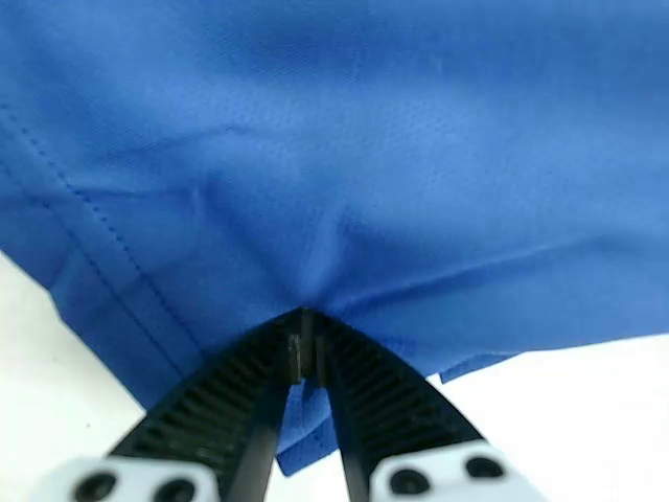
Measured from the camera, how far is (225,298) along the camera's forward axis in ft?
0.409

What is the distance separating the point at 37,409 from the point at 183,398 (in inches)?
2.36

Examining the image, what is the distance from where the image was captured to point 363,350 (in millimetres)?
107

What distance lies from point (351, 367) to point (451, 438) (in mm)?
27

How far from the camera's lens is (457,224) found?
0.412 feet

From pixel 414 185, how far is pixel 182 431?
0.077 metres

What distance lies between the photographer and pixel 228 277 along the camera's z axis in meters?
0.124

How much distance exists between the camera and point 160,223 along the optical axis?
118 mm

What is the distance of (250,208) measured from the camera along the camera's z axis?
118mm

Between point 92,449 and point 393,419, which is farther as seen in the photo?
point 92,449

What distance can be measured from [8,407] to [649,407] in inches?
6.93

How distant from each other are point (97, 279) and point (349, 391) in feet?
0.222

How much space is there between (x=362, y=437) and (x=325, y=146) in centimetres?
6.7

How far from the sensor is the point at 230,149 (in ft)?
0.368

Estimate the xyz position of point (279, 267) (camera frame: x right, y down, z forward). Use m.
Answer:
(-0.014, 0.004, 0.124)

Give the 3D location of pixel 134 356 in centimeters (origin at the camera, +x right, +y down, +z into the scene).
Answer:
(-5.1, 2.7, 12.1)

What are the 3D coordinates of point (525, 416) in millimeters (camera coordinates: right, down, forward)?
(54, 47, 134)

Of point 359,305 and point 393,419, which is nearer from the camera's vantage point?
point 393,419

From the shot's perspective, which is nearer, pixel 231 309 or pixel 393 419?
pixel 393 419

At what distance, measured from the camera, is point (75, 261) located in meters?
0.114

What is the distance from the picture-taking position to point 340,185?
11.9 centimetres
